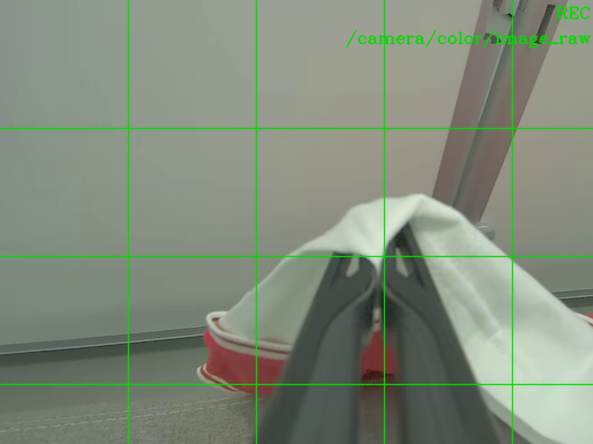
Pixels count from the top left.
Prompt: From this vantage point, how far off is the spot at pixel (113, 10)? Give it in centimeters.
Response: 33.0 cm.

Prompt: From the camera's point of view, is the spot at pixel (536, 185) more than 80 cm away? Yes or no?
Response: No.

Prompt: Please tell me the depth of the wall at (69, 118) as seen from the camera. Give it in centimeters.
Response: 38.9 cm.

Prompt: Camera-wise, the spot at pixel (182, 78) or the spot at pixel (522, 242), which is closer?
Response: The spot at pixel (182, 78).

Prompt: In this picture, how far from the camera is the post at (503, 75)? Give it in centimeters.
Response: 36.3 cm.

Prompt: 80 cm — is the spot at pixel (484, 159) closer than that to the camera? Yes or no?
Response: Yes.

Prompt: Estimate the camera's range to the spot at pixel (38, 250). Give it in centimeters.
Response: 48.8 cm.

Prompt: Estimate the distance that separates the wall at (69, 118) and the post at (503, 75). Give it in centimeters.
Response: 38.9 cm.

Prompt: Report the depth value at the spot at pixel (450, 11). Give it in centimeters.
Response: 32.7 cm.

